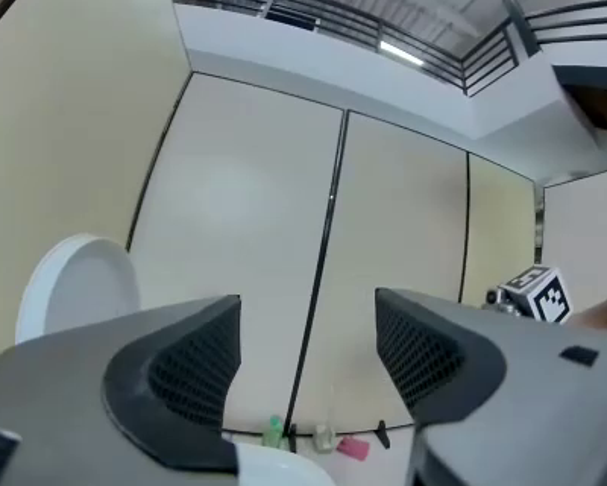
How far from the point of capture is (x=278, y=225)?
1.034 m

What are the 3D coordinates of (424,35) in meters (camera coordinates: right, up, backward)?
(2.595, 4.195, -3.152)

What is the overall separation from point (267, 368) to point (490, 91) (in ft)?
10.396

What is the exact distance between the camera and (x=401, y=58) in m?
2.161

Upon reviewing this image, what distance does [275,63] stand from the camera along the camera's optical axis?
1561 millimetres

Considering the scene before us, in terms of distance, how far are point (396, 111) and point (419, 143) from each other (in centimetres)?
92.1

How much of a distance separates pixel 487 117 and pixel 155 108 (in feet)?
9.574

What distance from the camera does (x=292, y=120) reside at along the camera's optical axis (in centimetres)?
102.2

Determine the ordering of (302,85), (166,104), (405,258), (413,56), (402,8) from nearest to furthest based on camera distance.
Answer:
(166,104) < (405,258) < (302,85) < (413,56) < (402,8)

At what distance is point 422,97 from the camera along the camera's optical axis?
6.064 feet

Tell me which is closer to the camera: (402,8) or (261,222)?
(261,222)

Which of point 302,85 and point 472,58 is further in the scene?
point 472,58

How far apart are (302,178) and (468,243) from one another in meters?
1.074

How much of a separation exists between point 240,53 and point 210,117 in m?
1.153

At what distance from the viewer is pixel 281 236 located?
3.407 feet

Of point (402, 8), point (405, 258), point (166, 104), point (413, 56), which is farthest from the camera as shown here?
point (402, 8)

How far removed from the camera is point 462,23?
2492 millimetres

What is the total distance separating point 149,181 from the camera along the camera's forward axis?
91.8cm

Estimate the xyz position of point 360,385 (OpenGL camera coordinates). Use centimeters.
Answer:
(28.3, -74.9, -114.2)

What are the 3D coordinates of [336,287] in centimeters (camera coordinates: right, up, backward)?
(15.1, -21.3, -109.4)

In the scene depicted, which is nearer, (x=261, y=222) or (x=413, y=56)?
(x=261, y=222)

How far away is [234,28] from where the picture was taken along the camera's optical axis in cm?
146.9

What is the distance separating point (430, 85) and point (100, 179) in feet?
9.288
